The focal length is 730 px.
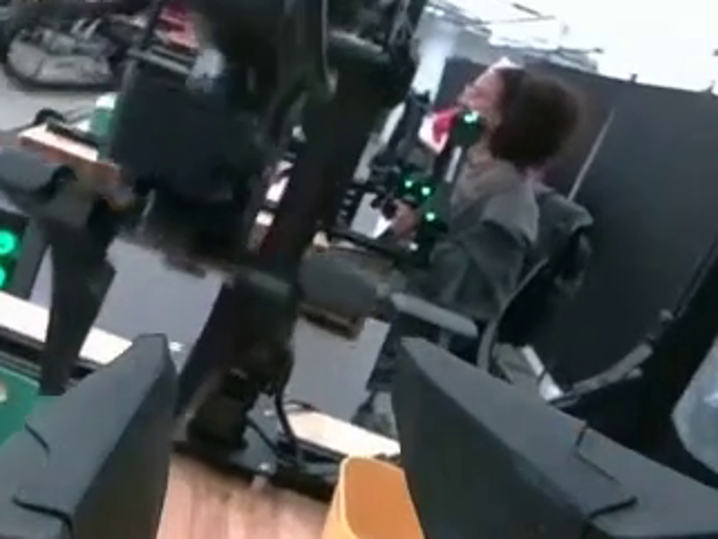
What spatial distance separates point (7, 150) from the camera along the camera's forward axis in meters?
0.319

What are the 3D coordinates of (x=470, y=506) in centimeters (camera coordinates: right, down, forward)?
(1.2, 2.6, 8.3)

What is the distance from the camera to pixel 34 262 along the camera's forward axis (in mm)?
1716

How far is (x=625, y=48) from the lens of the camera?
4815 mm

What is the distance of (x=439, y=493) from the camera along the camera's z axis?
0.297 feet

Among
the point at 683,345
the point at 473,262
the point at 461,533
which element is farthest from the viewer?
the point at 473,262

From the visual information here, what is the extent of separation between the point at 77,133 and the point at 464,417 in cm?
189.1

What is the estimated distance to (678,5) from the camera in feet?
15.095

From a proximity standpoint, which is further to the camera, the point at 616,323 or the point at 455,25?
the point at 455,25

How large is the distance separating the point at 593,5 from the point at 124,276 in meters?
4.122

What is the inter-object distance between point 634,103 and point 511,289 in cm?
237.7

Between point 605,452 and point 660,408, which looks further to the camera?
point 660,408

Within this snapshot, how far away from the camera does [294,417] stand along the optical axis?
870mm

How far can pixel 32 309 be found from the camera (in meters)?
0.808

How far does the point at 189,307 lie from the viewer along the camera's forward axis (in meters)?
1.622

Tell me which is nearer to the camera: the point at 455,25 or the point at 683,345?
the point at 683,345

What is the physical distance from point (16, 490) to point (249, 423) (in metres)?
0.716

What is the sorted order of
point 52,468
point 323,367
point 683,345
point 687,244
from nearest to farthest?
1. point 52,468
2. point 683,345
3. point 323,367
4. point 687,244

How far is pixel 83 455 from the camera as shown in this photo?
0.065 meters

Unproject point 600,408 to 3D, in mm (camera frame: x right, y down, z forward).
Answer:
(220, 129, 730)

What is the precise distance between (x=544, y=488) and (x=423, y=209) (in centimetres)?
197.3

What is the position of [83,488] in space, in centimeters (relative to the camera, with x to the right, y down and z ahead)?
(-2.3, 1.9, 5.9)

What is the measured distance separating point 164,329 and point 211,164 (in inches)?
56.09
